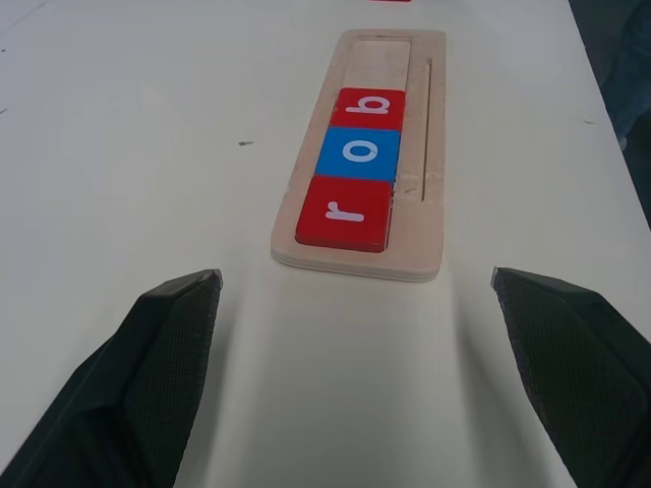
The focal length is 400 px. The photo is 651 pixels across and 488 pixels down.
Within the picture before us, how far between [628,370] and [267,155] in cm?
14.9

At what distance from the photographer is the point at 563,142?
6.73 inches

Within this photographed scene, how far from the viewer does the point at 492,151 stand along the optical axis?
16.9cm

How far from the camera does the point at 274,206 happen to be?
15.6cm

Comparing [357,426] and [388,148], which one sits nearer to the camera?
[357,426]

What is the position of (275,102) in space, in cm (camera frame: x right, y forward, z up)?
(-2.5, 20.1, 7.2)

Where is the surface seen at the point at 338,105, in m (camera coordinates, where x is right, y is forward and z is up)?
(0.006, 0.175, 0.061)

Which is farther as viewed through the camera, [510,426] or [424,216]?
[424,216]

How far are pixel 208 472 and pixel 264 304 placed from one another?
4.9cm

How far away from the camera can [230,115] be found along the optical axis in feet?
0.64

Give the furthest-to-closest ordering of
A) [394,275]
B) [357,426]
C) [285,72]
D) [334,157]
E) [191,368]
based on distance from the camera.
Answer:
1. [285,72]
2. [334,157]
3. [394,275]
4. [357,426]
5. [191,368]

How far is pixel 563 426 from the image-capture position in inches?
2.96

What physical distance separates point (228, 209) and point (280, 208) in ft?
0.08

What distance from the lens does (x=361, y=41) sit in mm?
224

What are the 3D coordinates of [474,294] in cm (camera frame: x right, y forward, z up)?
(4.8, 12.7, -1.6)

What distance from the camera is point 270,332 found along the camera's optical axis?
12.3 centimetres

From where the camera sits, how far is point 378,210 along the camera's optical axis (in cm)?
13.6

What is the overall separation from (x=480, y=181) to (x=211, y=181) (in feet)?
0.36

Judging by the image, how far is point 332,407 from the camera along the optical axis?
10.9 centimetres

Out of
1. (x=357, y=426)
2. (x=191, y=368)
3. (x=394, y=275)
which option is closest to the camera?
(x=191, y=368)

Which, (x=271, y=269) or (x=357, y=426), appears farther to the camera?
(x=271, y=269)

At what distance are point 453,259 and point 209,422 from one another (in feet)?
0.30
